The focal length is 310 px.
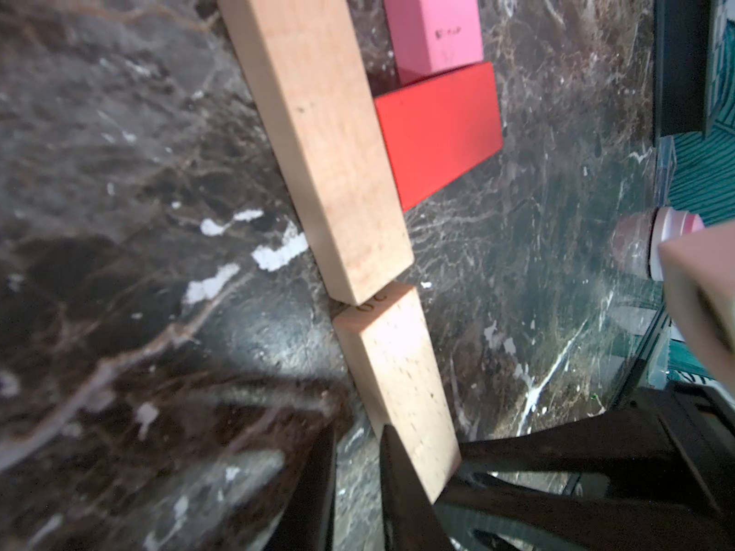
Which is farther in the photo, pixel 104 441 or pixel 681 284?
pixel 681 284

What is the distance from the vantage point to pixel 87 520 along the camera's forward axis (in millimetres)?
61

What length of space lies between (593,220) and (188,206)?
28.2cm

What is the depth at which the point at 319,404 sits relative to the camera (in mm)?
96

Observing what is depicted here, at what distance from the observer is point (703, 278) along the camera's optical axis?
7.3 centimetres

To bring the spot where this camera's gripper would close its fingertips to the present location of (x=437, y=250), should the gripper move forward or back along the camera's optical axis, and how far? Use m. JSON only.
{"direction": "forward", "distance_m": 0.028}

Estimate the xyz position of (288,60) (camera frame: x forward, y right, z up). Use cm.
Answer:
(6.3, -1.7, 4.2)

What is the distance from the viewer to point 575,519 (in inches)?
3.80

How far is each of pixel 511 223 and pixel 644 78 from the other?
0.922 ft

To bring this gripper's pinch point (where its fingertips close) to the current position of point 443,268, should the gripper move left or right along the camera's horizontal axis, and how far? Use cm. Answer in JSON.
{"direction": "right", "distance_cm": 3.5}

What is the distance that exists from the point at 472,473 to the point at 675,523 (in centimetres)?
5.9

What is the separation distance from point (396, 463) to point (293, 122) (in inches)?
3.11

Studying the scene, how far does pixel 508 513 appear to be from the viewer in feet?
0.34

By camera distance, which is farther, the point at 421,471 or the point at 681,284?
the point at 421,471

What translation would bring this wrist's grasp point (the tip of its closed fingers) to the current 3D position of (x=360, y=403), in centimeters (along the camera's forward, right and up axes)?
(1.1, 0.1, 0.7)

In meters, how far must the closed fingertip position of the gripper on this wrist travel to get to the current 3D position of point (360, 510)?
0.04

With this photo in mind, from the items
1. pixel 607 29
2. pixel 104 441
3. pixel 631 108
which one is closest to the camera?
pixel 104 441

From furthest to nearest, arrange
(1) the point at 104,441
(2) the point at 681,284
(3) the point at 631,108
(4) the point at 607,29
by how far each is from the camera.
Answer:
(3) the point at 631,108 > (4) the point at 607,29 > (2) the point at 681,284 > (1) the point at 104,441

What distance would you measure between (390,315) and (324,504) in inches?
1.80

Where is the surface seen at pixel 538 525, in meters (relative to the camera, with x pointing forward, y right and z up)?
(0.099, 0.052, -0.071)

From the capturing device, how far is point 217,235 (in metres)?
0.07

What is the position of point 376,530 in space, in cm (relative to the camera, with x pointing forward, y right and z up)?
(11.9, 0.3, -9.0)

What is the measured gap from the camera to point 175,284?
0.07 metres

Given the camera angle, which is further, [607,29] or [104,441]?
[607,29]

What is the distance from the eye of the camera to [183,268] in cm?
6.7

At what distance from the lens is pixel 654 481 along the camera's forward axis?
11.1cm

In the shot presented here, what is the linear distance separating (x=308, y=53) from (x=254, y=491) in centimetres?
10.4
